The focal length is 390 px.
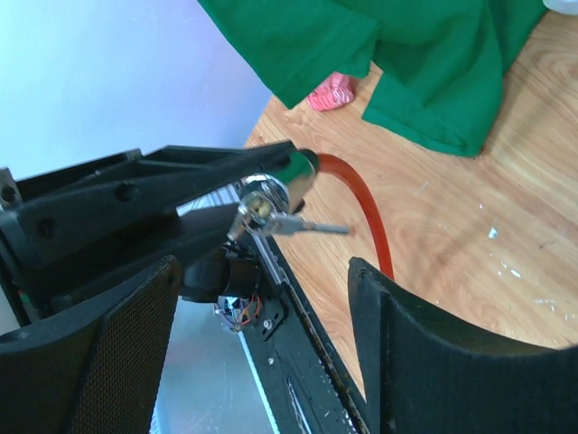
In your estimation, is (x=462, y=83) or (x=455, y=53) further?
(x=462, y=83)

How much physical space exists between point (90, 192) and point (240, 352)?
0.53m

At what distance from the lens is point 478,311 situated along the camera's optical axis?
358 mm

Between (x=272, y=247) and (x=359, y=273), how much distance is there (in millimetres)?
502

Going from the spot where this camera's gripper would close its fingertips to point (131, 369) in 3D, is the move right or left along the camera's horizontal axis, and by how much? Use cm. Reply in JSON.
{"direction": "left", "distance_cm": 2.8}

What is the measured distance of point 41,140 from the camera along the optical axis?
66.7cm

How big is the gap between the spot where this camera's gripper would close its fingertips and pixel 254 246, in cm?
51.0

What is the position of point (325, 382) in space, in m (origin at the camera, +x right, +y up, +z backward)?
(0.045, -0.204, -0.481)

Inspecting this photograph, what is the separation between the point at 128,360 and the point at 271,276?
51.5cm

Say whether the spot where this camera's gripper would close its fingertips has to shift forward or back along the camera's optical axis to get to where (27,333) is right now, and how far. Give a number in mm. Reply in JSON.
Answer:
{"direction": "back", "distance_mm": 73}

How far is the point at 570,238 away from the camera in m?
0.32

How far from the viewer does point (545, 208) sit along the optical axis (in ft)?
1.09

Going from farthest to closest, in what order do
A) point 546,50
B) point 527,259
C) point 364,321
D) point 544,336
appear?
point 546,50
point 527,259
point 544,336
point 364,321

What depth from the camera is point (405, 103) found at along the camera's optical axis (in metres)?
0.47

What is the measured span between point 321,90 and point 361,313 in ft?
1.56

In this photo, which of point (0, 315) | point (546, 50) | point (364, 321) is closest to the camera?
point (364, 321)

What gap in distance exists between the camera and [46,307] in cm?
14.7

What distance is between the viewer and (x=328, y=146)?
1.863 ft

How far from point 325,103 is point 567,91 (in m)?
0.30

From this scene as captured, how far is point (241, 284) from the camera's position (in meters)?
0.59

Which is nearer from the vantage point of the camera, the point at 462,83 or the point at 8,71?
the point at 462,83

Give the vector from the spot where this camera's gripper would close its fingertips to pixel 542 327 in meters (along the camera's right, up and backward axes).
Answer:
(0.215, -0.071, -0.168)

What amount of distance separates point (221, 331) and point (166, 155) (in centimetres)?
52.5

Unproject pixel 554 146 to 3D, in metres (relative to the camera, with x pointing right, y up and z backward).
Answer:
(0.229, 0.060, -0.338)

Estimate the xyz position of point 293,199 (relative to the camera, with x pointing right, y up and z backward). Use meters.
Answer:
(0.002, 0.008, -0.174)

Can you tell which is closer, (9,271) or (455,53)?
(9,271)

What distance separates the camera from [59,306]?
0.15 metres
